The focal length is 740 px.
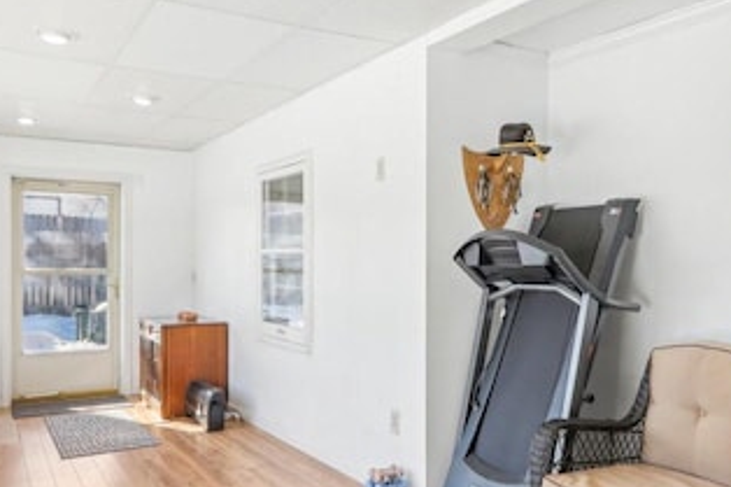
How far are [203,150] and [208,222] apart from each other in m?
0.69

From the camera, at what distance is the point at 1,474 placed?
4661 mm

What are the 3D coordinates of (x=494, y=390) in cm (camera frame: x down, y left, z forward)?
(70, -63, 346)

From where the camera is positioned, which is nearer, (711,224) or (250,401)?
(711,224)

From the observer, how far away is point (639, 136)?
10.8ft

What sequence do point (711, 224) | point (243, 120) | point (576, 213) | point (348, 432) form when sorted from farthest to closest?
point (243, 120) → point (348, 432) → point (576, 213) → point (711, 224)

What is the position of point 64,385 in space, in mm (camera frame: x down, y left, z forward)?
(1266, 2626, 7027)

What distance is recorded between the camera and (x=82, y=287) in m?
7.08

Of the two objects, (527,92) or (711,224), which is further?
(527,92)

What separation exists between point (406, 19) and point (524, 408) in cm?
184

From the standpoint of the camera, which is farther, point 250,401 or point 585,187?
point 250,401

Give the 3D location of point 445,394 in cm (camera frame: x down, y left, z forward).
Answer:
(74, -41, 360)

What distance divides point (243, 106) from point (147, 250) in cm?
245

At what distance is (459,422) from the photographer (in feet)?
12.0

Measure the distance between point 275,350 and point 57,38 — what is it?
98.2 inches

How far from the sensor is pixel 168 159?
725 cm

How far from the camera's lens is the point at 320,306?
4.65 metres

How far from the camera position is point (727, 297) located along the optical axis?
2.87 metres

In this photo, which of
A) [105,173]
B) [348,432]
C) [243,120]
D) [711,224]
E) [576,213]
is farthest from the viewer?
[105,173]

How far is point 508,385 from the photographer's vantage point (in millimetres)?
3410

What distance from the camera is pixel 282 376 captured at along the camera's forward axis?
5.21 meters

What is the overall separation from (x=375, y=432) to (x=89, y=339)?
3.99 meters

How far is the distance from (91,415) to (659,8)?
5.19 metres
